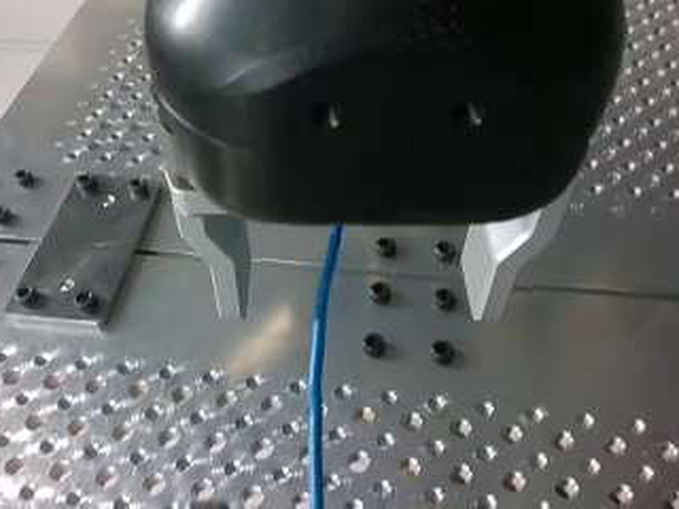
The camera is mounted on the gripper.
Operator: Let me know the depth of point (629, 98). Tell me briefly.
Robot: Somewhere near 40.7 centimetres.
Operator: Camera distance of point (228, 418)? Tell me briefly.
Robot: 27.2 centimetres from the camera.
Operator: Tell me the distance between point (37, 121) and point (287, 486). Tell me briefly.
Robot: It's about 29.2 centimetres.
